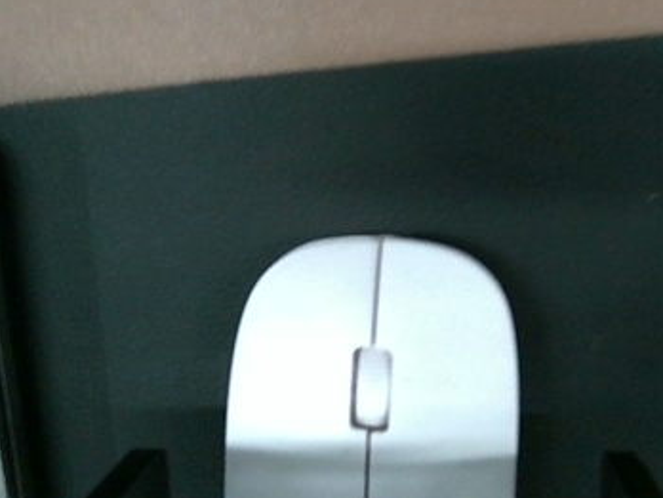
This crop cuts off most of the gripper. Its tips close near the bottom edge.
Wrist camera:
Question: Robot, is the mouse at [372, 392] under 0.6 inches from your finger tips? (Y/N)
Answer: N.

